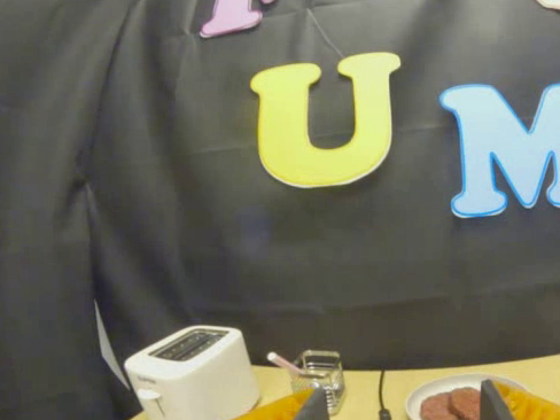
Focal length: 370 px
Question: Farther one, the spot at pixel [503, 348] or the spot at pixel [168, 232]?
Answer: Looks like the spot at pixel [168, 232].

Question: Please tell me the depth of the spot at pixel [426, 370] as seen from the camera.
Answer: 67.7 cm.

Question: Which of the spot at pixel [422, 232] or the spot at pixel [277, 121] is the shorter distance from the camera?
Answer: That would be the spot at pixel [422, 232].

